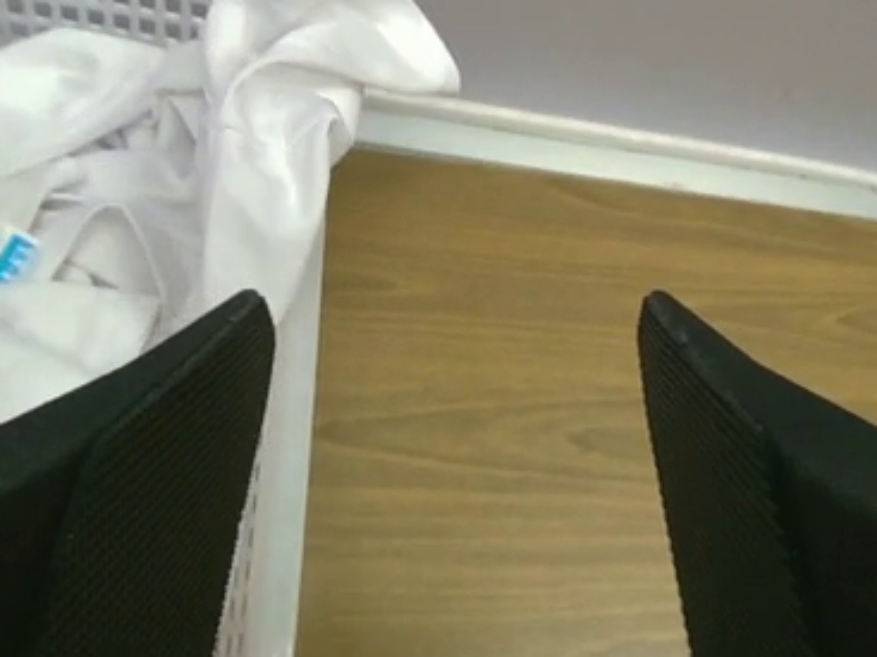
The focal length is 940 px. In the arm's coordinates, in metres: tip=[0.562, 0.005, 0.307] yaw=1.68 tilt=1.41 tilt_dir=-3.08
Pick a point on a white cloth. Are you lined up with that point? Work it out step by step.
White cloth: at (161, 173)
Spot straight below the gripper: (317, 525)
Offset right in the picture ≈ -0.071 m
Offset up in the picture ≈ 0.135 m
Picture right, in the arm's axes = (cos(yaw), sin(yaw)) = (cos(1.68), sin(1.68)) = (-0.109, 0.994)
Picture up, in the arm's axes = (-sin(yaw), cos(yaw)) = (-0.994, -0.109)
Move = offset right · picture right + offset up · picture up = -0.071 · (-0.109, 0.994) + 0.135 · (-0.994, -0.109) = (-0.126, -0.085) m
Goal = tip + move = (0.562, 0.005) + (-0.126, -0.085) = (0.436, -0.080) m
Distance to move = √((-0.126)² + (-0.085)²) = 0.152 m
Lined up (within 0.02 m)? 0.152 ≥ 0.02, so no
